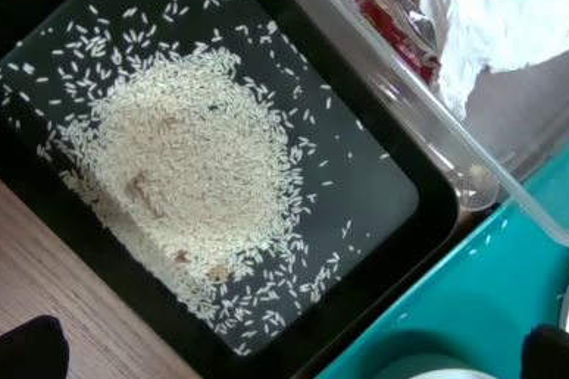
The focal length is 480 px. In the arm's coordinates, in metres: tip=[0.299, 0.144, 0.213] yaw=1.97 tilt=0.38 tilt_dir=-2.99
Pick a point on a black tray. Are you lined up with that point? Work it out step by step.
Black tray: at (6, 21)
Spot straight below the gripper: (262, 197)
Error right in the image ≈ -0.150 m
Error up in the image ≈ 0.105 m
Image right, in the arm's axes = (cos(yaw), sin(yaw)) = (cos(1.97), sin(1.97)) = (-0.389, 0.921)
Image up, in the arm's axes = (-sin(yaw), cos(yaw)) = (-0.921, -0.389)
Move = error right × image right + error up × image up = -0.150 × (-0.389, 0.921) + 0.105 × (-0.921, -0.389) = (-0.038, -0.179) m
Goal = tip + move = (0.299, 0.144) + (-0.038, -0.179) = (0.261, -0.035) m
Distance to move = √((-0.038)² + (-0.179)²) = 0.183 m
Lined up (within 0.02 m)? 0.183 ≥ 0.02, so no
